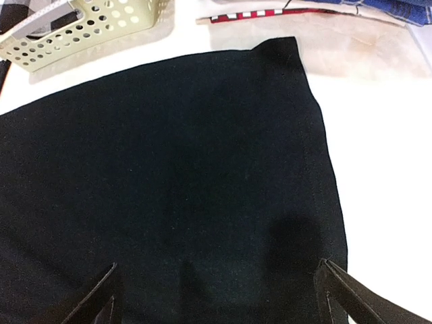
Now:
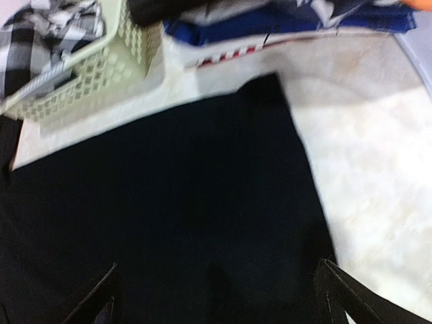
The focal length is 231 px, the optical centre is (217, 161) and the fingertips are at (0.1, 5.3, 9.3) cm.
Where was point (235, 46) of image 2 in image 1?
[252, 6]
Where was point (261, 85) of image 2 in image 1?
[278, 47]
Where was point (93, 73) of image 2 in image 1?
[98, 13]
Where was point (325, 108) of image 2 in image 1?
[340, 80]
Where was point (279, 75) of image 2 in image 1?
[297, 41]
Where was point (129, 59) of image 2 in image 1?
[141, 3]
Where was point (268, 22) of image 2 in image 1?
out of view
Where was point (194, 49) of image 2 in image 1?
[210, 2]
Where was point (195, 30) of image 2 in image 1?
out of view
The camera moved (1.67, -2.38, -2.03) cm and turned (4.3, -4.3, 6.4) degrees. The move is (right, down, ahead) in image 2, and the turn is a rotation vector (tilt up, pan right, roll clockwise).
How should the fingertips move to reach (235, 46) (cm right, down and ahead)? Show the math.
Same point in image 1: (252, 6)
Lens distortion: too large to triangulate
Depth by eye ≈ 22.4 cm
Right of the camera ≈ 1.9 cm
Down from the camera ≈ -12.2 cm
From the fingertips = (right, down, depth) − fingertips = (1.9, -12.2, 22.4) − (0.1, 5.3, 9.3) = (1.8, -17.5, 13.1) cm
Would the fingertips close on that exact spot? no
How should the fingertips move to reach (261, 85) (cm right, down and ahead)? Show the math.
Same point in image 1: (278, 47)
Lens distortion: too large to triangulate
Depth by eye ≈ 21.7 cm
Right of the camera ≈ 4.4 cm
Down from the camera ≈ -7.4 cm
From the fingertips = (right, down, depth) − fingertips = (4.4, -7.4, 21.7) − (0.1, 5.3, 9.3) = (4.3, -12.7, 12.4) cm
Would the fingertips close on that exact spot? no
